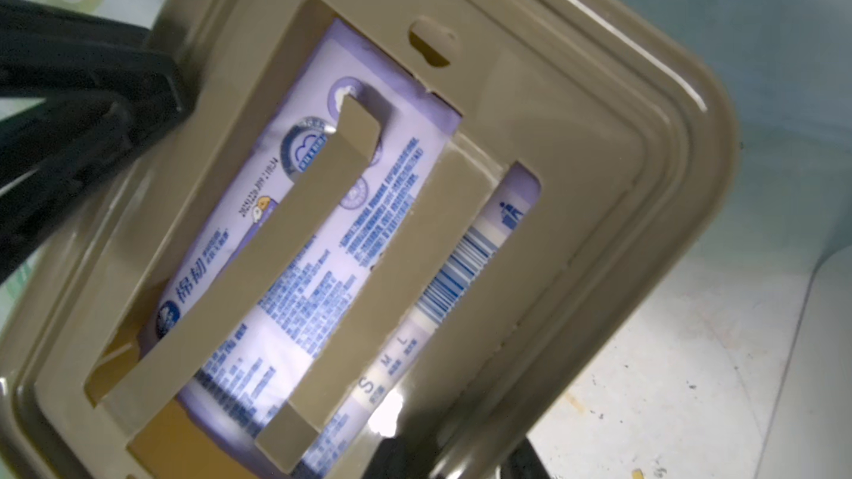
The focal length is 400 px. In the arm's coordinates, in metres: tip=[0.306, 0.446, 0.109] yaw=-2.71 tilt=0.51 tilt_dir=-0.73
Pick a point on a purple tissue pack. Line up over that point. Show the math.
Purple tissue pack: pixel (299, 285)
Spot straight below the gripper: (446, 452)
Offset right in the picture ≈ -0.045 m
Offset up in the picture ≈ 0.033 m
Picture right, in the arm's axes = (cos(yaw), sin(yaw)) = (cos(-2.71), sin(-2.71)) = (-0.908, -0.418)
Picture up, in the arm's axes = (-sin(yaw), cos(yaw)) = (0.418, -0.908)
Move = offset right × picture right + offset up × picture up = -0.045 × (-0.908, -0.418) + 0.033 × (0.418, -0.908) = (0.055, -0.011) m
Goal = tip + move = (0.306, 0.446) + (0.055, -0.011) = (0.361, 0.435) m
Length of the move = √(0.055² + (-0.011)²) = 0.056 m
Lined up before moving (within 0.02 m)? 0.056 ≥ 0.02, so no
